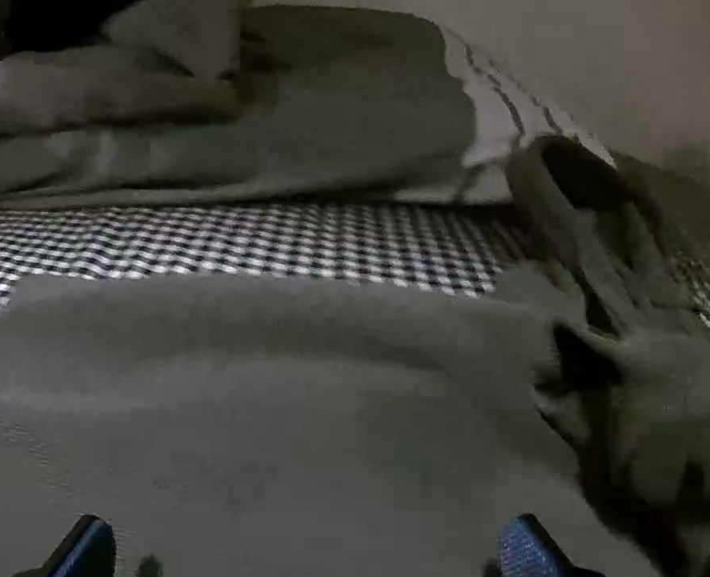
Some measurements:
What's the camera's distance to pixel x=427, y=414? I need it in meters. A rough figure will do. Reply in plain English.
=> The depth at pixel x=427, y=414 is 0.19 meters.
Tell me how far into the scene pixel x=279, y=459 sits, measured from the camera. I need it in meters. A rough figure will do. Reply in plain English.
=> Along the camera's viewing axis, pixel x=279, y=459 is 0.16 meters out.
Next: pixel x=189, y=96 or pixel x=331, y=458, which is closer to the camera? Reply in plain English.
=> Measured from the camera, the closer of pixel x=189, y=96 and pixel x=331, y=458 is pixel x=331, y=458.
